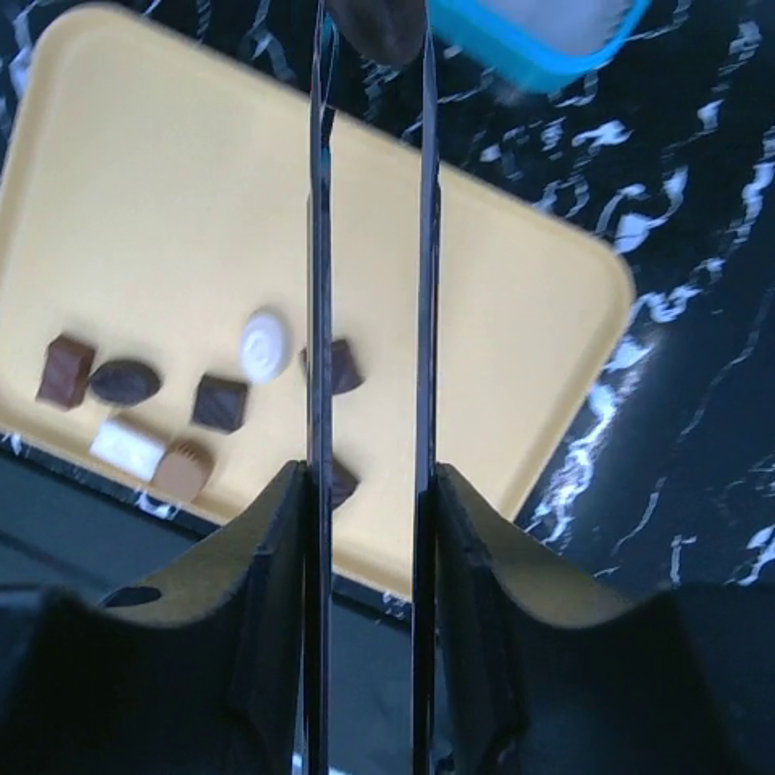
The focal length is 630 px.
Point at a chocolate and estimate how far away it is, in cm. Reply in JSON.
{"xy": [68, 356], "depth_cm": 32.6}
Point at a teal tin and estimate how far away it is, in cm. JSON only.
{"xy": [498, 44], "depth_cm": 25.0}
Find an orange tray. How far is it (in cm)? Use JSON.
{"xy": [150, 225], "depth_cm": 31.7}
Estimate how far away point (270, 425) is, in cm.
34.7
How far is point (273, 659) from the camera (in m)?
0.079
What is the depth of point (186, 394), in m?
0.344
